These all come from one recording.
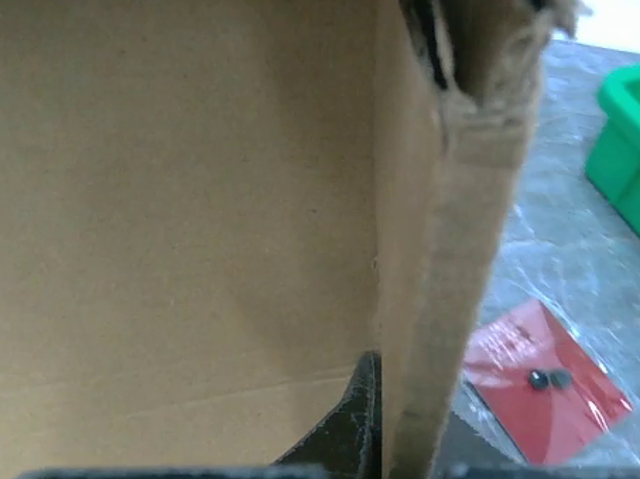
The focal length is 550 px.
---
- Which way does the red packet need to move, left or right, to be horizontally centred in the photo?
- left
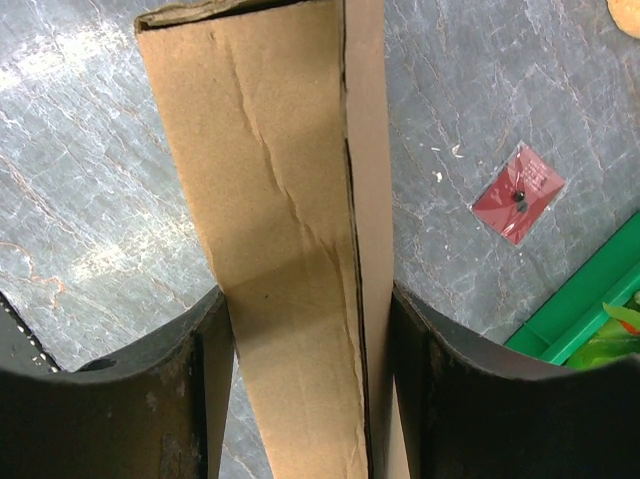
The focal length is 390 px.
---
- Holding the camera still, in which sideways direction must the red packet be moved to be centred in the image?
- left
